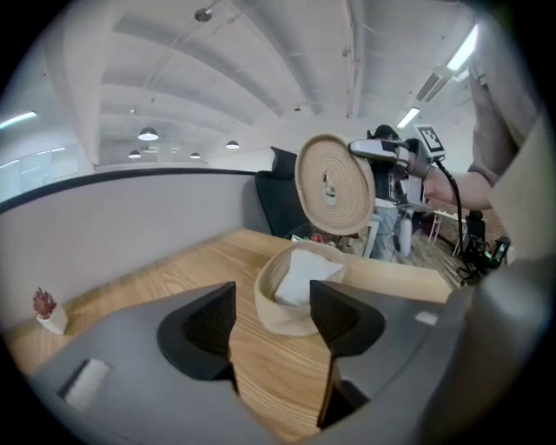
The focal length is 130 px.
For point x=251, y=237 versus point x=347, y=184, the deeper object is point x=251, y=237.
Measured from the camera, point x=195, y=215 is 16.5 inches away.
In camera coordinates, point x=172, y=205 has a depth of 13.5 inches.
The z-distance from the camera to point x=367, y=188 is 8.4 inches.
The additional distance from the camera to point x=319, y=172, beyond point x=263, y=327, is 3.6 inches.
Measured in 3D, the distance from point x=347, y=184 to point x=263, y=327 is 11.9 inches.
